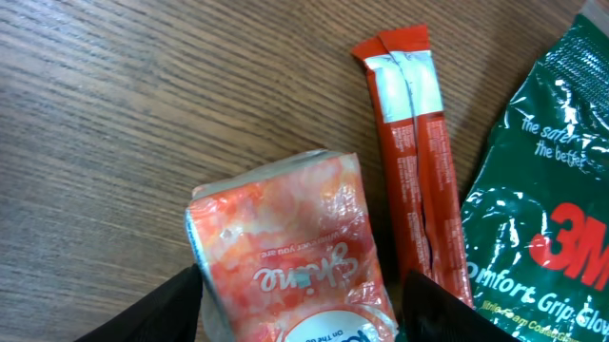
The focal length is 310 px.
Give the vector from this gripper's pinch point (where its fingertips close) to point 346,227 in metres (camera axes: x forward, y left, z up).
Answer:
(0.004, -0.015, 0.017)

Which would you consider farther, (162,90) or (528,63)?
(528,63)

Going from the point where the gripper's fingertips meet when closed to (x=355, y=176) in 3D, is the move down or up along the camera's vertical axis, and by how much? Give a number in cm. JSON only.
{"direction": "up", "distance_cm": 3.3}

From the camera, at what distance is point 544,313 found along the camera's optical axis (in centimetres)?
14.4

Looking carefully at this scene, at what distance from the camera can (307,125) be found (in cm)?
11.8

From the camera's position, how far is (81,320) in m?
0.111

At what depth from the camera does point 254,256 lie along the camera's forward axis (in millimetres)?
93

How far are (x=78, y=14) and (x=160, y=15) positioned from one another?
24 millimetres

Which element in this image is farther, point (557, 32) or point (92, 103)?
point (557, 32)

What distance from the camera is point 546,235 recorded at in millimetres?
136

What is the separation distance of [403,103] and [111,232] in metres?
0.114

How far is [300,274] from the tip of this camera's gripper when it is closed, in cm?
0.3

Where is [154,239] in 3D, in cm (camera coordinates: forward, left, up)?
(11.2, 5.4, -2.6)

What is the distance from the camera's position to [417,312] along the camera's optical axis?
8.2 cm

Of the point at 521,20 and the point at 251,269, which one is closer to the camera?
the point at 251,269

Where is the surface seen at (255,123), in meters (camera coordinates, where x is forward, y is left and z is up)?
(0.114, 0.017, 0.017)

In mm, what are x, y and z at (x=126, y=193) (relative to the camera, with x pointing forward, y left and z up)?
(107, 61, -8)

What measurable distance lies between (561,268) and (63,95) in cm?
21.3

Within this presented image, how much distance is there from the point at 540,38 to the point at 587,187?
7.0 centimetres

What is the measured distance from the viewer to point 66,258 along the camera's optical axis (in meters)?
0.106

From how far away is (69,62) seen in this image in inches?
3.79

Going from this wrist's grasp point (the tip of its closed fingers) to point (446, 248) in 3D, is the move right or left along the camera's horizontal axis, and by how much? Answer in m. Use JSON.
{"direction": "right", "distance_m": 0.056}

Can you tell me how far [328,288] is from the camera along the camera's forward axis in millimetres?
99

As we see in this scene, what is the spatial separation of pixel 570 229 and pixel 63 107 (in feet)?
0.683
